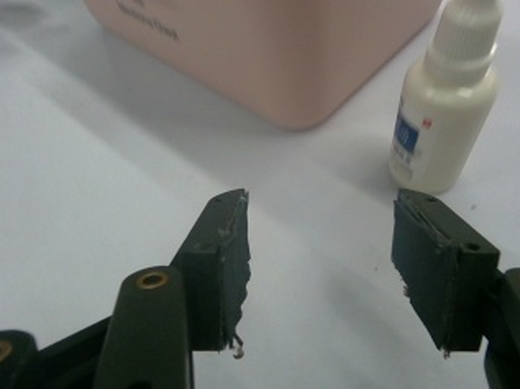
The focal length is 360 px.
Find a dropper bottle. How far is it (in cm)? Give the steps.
Location: (445, 105)
Opposite edges: (406, 79), (491, 107)
Apparent size = √((491 - 406)² + (107 - 79)²) = 89 px
Physical size ≈ 3.0 cm
Depth = focal length × physical size / apparent size = 360 × 3.0 / 89 = 12.1 cm
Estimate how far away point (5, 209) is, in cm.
17.9
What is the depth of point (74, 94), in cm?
22.4
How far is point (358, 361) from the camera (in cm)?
12.3
